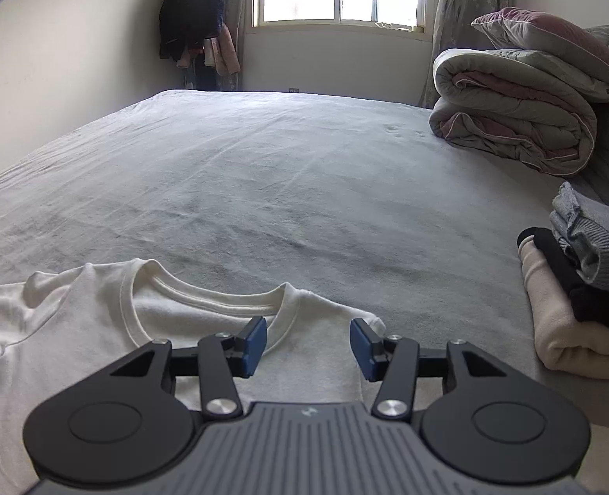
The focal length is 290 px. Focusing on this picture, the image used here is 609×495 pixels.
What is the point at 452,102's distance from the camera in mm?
600

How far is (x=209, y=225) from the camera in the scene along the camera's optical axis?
317mm

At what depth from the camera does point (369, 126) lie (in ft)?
2.31

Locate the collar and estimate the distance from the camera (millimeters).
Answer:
(211, 298), 226 millimeters

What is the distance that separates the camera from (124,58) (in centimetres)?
148.5

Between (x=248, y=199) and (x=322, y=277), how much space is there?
165 millimetres

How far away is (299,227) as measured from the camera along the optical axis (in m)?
0.32

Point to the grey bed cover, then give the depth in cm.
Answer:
[266, 181], 41.1 cm

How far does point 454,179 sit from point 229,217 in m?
0.37

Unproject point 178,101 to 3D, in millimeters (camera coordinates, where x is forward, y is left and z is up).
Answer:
(1114, 573, 663)

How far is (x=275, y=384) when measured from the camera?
0.17 m

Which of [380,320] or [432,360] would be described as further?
[380,320]

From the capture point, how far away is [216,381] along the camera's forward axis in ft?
0.22

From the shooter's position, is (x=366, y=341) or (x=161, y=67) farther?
(x=161, y=67)

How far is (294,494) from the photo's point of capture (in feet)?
0.11

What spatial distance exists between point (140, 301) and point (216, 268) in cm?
7.8

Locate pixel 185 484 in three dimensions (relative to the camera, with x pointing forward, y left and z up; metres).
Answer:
(0.034, 0.020, -0.040)

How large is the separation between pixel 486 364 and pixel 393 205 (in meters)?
0.31

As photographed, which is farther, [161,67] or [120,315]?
[161,67]
